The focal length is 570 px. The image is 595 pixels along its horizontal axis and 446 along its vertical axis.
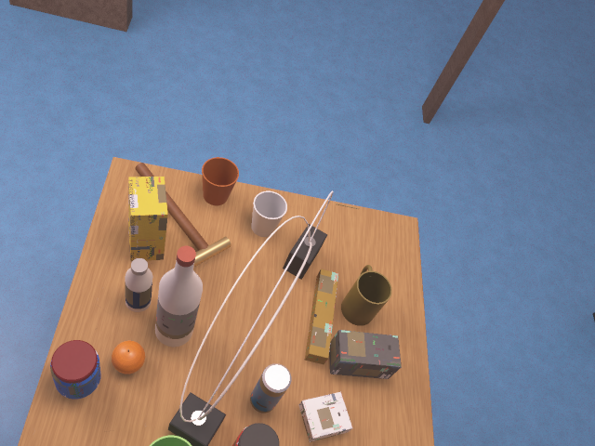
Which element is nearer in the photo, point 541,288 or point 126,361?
point 126,361

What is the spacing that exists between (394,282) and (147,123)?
151.8 cm

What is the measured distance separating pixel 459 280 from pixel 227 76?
1.420 m

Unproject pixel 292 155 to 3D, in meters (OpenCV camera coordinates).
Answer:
(-0.023, -0.300, 2.554)

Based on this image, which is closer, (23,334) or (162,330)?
(162,330)

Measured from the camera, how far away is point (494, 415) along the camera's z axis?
208.4 cm

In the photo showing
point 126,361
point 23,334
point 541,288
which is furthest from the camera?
point 541,288

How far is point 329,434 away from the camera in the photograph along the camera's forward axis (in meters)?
1.090

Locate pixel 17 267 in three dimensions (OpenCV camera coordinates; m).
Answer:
(-0.961, 0.151, 1.966)

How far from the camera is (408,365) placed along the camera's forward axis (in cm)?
124.2

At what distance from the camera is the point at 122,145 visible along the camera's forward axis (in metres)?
2.360

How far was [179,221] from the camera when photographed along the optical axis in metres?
1.281

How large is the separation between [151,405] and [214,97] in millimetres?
1823

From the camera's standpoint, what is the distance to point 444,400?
81.52 inches

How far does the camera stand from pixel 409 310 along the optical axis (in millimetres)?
1321

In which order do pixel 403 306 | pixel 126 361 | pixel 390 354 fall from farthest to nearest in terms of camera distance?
pixel 403 306
pixel 390 354
pixel 126 361

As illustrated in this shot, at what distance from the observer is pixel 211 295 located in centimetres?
122.3

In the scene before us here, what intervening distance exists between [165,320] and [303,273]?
347 mm

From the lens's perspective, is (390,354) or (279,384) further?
(390,354)

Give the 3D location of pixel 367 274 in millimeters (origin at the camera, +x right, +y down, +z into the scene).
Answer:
(150, 110, 1228)

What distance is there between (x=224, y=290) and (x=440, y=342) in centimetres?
123.5

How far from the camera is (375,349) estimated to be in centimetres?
116.1

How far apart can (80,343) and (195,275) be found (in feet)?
0.780
